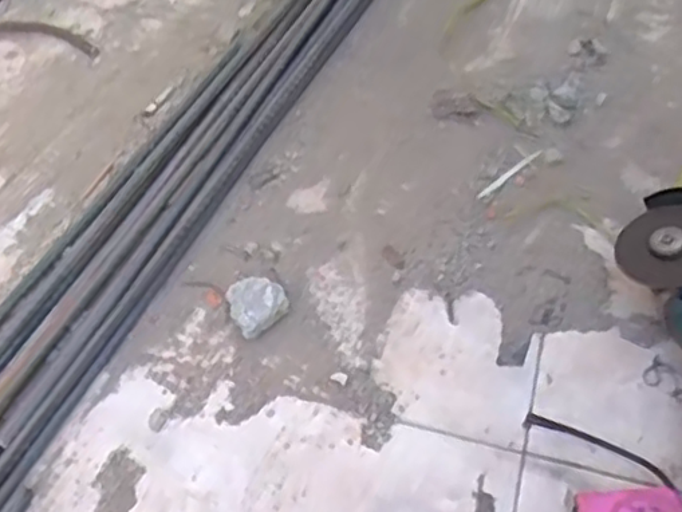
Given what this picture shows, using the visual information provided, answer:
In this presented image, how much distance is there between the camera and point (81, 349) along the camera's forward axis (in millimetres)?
665

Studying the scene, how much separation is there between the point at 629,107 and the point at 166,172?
1.617 feet

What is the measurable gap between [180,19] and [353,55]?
0.212 meters

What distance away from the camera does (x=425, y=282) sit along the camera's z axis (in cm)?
70.6

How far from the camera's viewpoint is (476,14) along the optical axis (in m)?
0.919

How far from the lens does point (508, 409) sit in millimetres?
640

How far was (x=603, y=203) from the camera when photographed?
0.749m

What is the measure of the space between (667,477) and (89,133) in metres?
0.641

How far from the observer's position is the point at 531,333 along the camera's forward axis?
0.681 metres

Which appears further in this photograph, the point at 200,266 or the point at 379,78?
the point at 379,78

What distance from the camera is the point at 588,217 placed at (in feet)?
2.424

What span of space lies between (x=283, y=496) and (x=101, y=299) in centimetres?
24.0

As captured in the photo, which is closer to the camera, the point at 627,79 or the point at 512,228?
the point at 512,228

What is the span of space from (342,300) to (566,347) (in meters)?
0.202

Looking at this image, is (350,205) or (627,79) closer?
(350,205)

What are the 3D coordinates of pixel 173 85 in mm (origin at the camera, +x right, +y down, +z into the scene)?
(-182, -186, 838)

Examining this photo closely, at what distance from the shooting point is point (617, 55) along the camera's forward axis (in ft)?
2.895

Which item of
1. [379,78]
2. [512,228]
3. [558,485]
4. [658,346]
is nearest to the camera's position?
[558,485]

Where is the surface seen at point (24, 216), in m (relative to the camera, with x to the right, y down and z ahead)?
(-0.309, -0.039, 0.755)

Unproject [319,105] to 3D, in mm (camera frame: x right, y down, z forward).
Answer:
(-23, -160, 814)

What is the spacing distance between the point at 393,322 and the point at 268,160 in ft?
0.716

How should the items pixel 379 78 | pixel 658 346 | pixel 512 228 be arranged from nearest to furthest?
pixel 658 346
pixel 512 228
pixel 379 78

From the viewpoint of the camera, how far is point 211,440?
628mm
